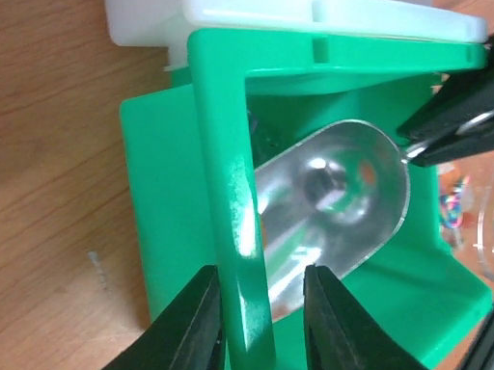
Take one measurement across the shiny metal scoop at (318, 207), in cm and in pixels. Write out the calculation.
Actual size ≈ 5.4 cm
Opposite edges: (282, 153), (357, 265)
Apparent size = √((357 − 282)² + (265 − 153)²) = 135 px
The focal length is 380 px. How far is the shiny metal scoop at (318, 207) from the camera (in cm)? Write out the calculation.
Distance from the camera = focal length × actual size / apparent size = 380 × 5.4 / 135 = 15.2 cm
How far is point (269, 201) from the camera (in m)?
0.15
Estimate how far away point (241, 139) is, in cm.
8.4
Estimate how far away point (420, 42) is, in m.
0.13
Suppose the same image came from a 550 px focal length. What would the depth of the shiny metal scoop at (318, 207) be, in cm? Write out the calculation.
Distance from the camera = focal length × actual size / apparent size = 550 × 5.4 / 135 = 22.0 cm
